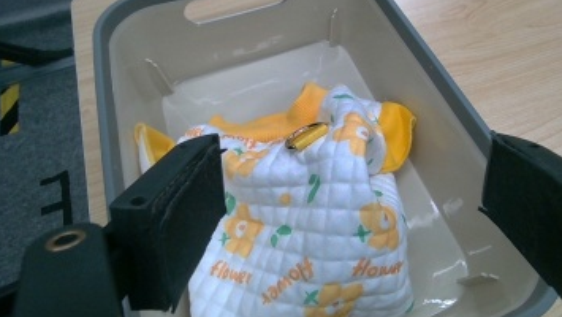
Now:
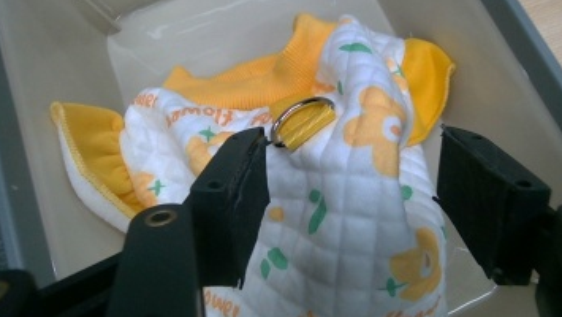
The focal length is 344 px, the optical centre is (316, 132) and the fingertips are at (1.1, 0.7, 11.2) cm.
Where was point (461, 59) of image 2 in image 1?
[422, 117]
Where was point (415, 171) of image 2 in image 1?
[386, 186]
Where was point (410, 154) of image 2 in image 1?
[384, 178]
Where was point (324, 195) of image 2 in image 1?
[318, 175]
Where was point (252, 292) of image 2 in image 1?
[263, 257]
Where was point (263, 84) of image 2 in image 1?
[278, 127]
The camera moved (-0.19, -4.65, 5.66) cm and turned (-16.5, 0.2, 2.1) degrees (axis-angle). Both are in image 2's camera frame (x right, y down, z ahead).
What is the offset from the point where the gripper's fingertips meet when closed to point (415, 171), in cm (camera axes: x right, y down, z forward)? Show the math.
Same point in image 1: (386, 186)
Lens distortion: small
With the camera's turn undone = (386, 186) rotated by (16.5, -0.2, -2.1) degrees = (385, 84)
Shift in y = 84 − 171 = -87 px
Pixels from centre = 84 − 132 = -48 px
Depth = (focal length × move down − pixels from centre × move ahead) / shift = (344 × (-4.65) − (-48) × 5.66) / (-87) = (-1599.6 − (-271.68)) / (-87) = -1327.92 / (-87) = 15.3 cm
Right of the camera = (x − centre x) × depth / focal length = (415 − 316) × 15.3 / 344 = 4.4 cm
Down from the camera = (y − centre y) × depth / focal length = (171 − 132) × 15.3 / 344 = 1.7 cm
From the fingertips = (right, down, depth) − fingertips = (4.4, 1.7, 15.3) − (1.1, 0.7, 11.2) = (3.3, 1.0, 4.1) cm
If I closed now, would that point be between the fingertips? no
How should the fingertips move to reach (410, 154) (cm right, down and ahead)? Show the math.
Same point in image 1: (384, 178)
Lens distortion: small
With the camera's turn undone = (384, 178) rotated by (16.5, -0.2, -2.1) degrees = (383, 76)
Shift in y = 76 − 154 = -78 px
Pixels from centre = 76 − 132 = -56 px
Depth = (focal length × move down − pixels from centre × move ahead) / shift = (344 × (-4.65) − (-56) × 5.66) / (-78) = (-1599.6 − (-316.96)) / (-78) = -1282.64 / (-78) = 16.4 cm
Right of the camera = (x − centre x) × depth / focal length = (410 − 316) × 16.4 / 344 = 4.5 cm
Down from the camera = (y − centre y) × depth / focal length = (154 − 132) × 16.4 / 344 = 1.0 cm
From the fingertips = (right, down, depth) − fingertips = (4.5, 1.0, 16.4) − (1.1, 0.7, 11.2) = (3.4, 0.3, 5.2) cm
If I closed now, would that point be between the fingertips? no
